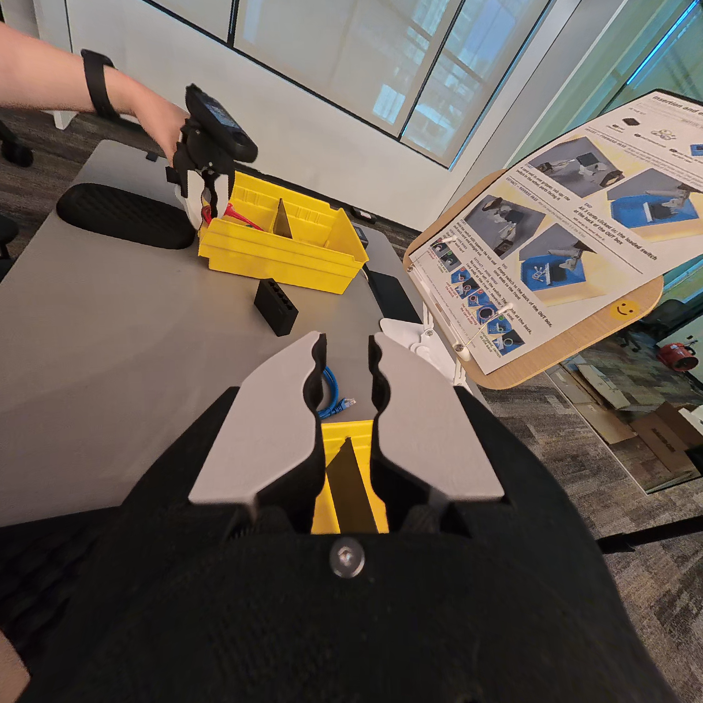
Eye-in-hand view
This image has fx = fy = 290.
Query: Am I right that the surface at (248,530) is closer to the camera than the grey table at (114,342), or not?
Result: yes
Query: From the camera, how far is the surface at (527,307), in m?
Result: 0.402
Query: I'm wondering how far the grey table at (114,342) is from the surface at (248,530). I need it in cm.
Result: 40.2
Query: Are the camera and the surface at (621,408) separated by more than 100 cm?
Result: yes
